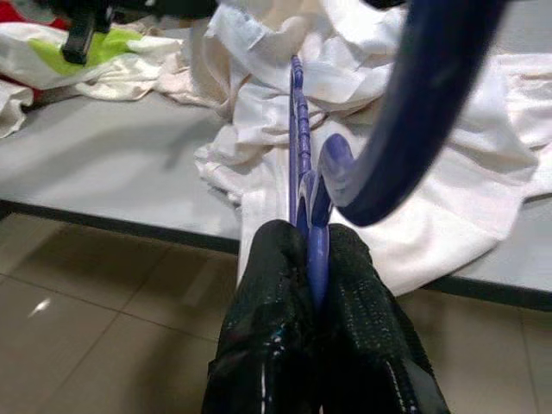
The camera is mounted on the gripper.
The surface at (270, 143) lies at roughly 261 millimetres from the camera.
The distance from the camera to the surface at (359, 259) is 72 millimetres.
Along the camera's viewing axis, the surface at (467, 157) is 227 millimetres out.
The surface at (125, 91) lies at roughly 524 millimetres from the camera.
The surface at (544, 255) has a depth from the camera of 198 millimetres.
Seen from the camera, the surface at (297, 34) lies at a depth of 247 millimetres.
In this image, the depth of the surface at (360, 50) is roughly 229 millimetres.
